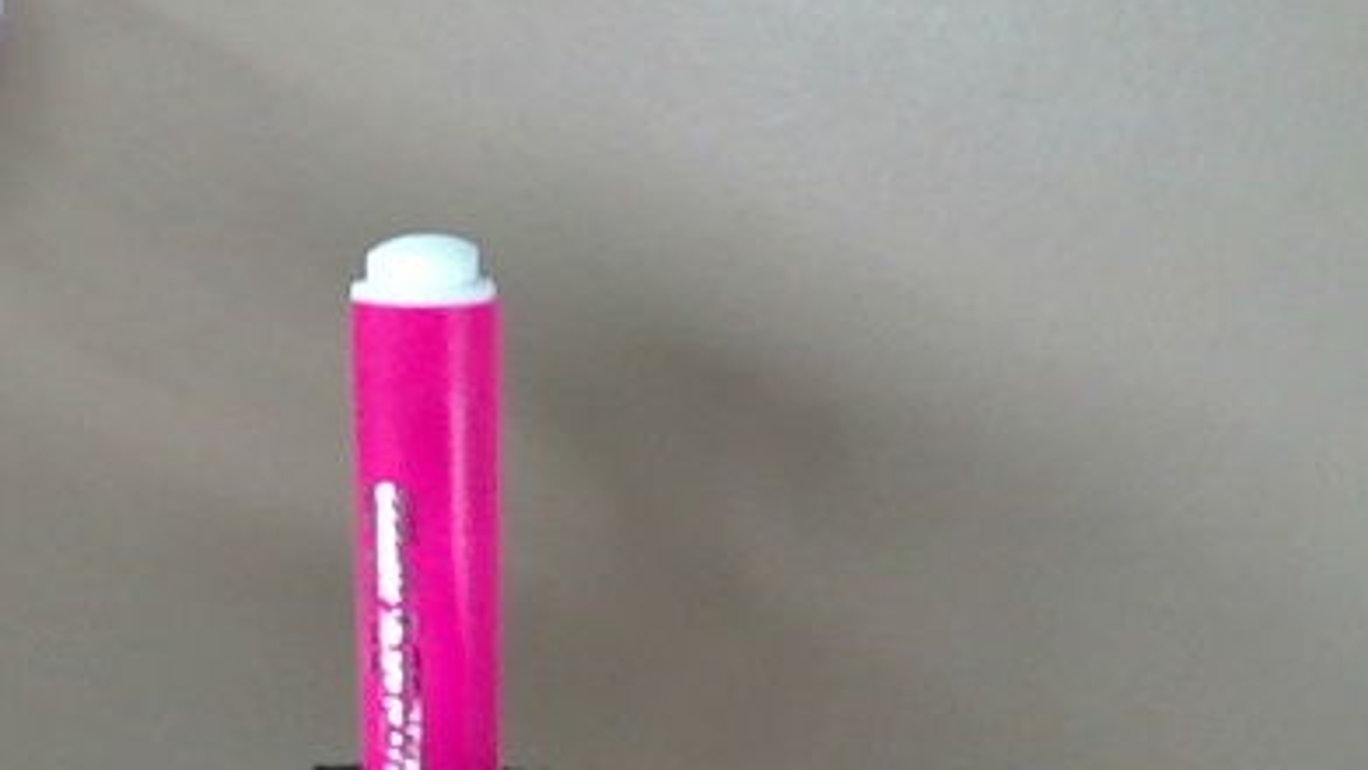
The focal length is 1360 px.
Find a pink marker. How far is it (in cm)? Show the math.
Pixel: (425, 603)
Edges: (362, 698), (498, 698)
Span in the image = 498 - 362 = 136 px
Physical span: about 1.5 cm
Depth = focal length * physical span / span in the image = 1360 * 1.5 / 136 = 15.0 cm
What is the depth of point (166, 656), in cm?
37.9
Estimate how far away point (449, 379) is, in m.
0.14
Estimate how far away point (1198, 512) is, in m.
0.33
